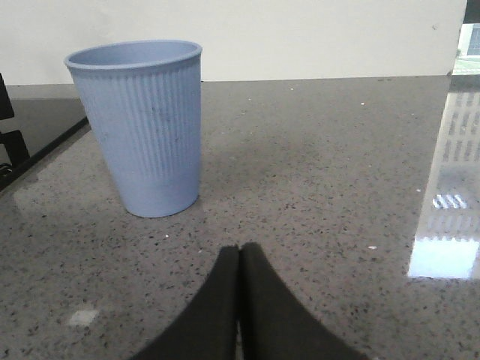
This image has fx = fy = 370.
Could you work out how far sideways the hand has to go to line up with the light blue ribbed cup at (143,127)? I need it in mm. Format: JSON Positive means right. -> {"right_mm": -57}
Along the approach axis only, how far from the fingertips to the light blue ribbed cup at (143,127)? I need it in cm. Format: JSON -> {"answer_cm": 11}
